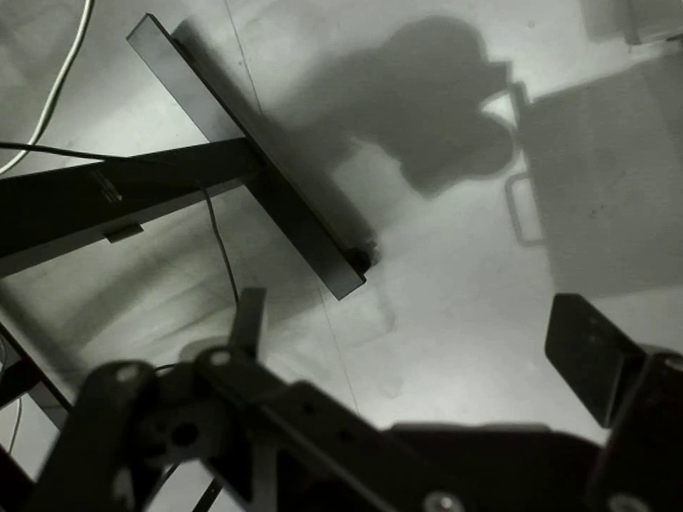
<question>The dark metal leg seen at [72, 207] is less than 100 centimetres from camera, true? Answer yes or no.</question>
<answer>Yes</answer>
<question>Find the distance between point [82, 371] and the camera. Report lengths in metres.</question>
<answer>1.231 metres</answer>
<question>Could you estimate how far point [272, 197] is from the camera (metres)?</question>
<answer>0.938 metres</answer>
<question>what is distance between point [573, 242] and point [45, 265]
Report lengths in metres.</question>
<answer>1.109 metres</answer>
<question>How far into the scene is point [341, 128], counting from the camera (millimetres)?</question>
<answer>943 millimetres</answer>
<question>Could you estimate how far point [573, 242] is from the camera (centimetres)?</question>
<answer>91.3 centimetres</answer>
